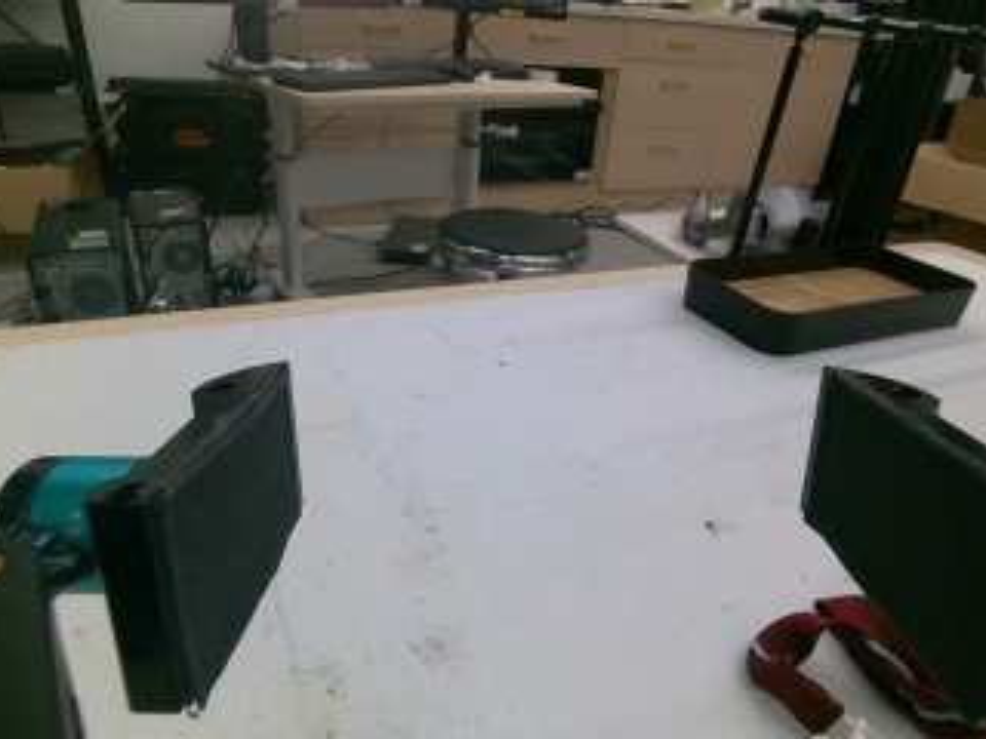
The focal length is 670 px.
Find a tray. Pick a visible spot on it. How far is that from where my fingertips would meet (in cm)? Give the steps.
Where the fingertips would meet: pixel (543, 413), depth ≈ 11.4 cm
Tray: pixel (774, 312), depth ≈ 40.8 cm
Forward = object depth - fingertip depth = 40.8 - 11.4 = 29.4 cm
Right of the fingertips ≈ 16.6 cm
Down from the fingertips ≈ -4.2 cm
Distance = √(forward² + right² + down²) = √(29.4² + 16.6² + (-4.2)²) = 34.0 cm
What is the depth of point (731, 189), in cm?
327.3
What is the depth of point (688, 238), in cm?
264.0
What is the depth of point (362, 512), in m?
0.270
